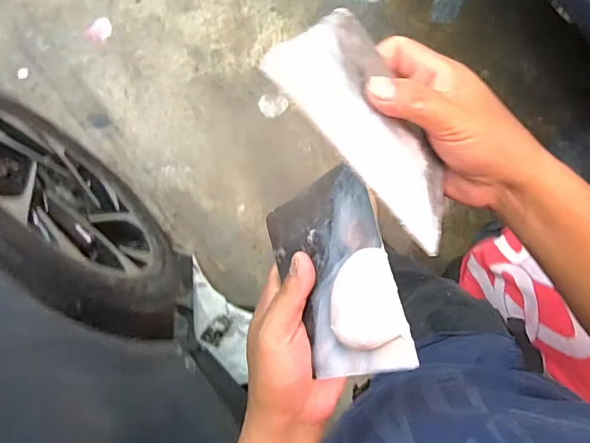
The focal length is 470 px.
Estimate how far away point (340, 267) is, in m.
0.318
